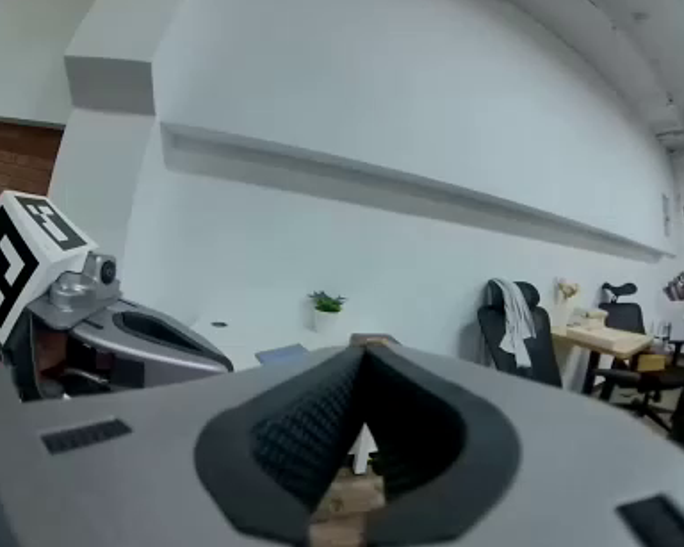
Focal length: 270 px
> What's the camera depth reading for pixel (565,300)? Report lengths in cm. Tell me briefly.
Approximately 154.2 centimeters.
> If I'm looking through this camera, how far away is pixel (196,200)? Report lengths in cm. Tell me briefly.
Approximately 105.2 centimeters.
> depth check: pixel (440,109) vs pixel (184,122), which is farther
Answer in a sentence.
Pixel (440,109) is further away.
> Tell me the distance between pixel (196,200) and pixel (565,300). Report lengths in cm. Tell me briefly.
Just about 227.3 centimeters.
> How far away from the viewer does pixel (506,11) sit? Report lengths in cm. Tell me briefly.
114.1 centimeters or so.
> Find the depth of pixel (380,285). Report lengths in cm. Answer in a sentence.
It's roughly 128.4 centimeters from the lens.
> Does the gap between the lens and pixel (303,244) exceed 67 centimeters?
yes
